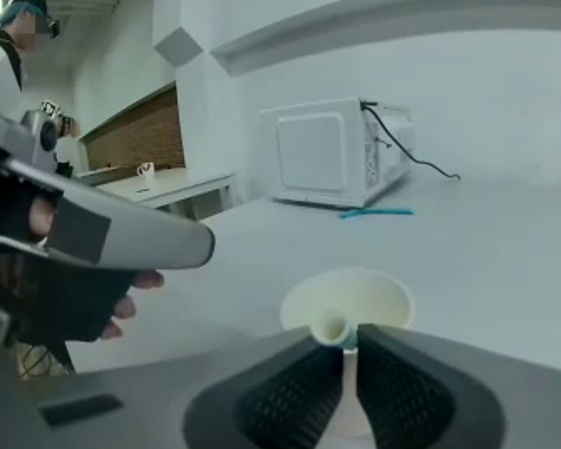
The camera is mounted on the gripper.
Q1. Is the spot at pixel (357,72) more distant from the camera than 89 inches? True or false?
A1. False

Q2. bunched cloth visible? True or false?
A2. False

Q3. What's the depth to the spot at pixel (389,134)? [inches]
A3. About 19.3 inches

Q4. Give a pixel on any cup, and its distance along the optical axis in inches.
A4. (347,299), 7.0 inches

